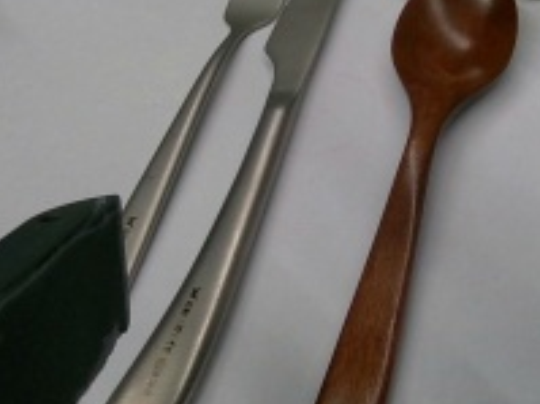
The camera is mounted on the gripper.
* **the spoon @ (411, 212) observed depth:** 158 mm
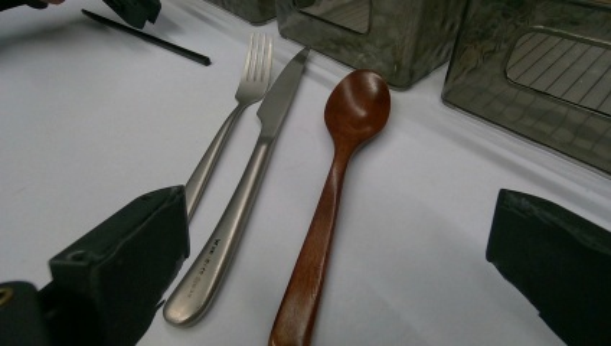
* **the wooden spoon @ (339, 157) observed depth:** 179 mm
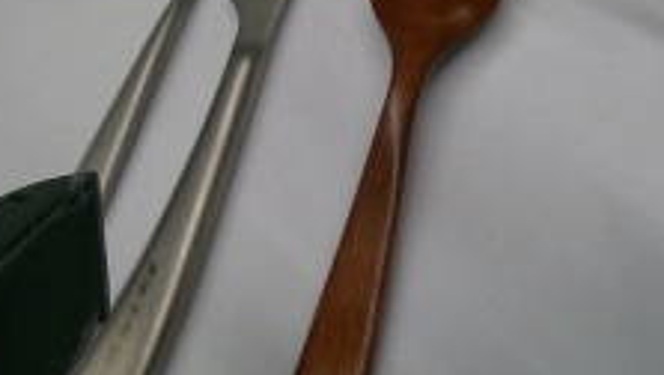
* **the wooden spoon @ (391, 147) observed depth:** 162 mm
